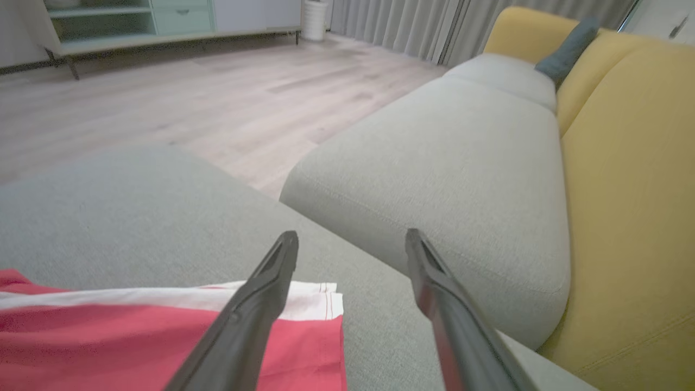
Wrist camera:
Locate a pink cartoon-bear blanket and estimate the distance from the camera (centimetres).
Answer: I don't see any pink cartoon-bear blanket in this image.
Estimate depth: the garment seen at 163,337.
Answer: approximately 19.9 centimetres
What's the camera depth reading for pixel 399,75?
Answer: approximately 241.6 centimetres
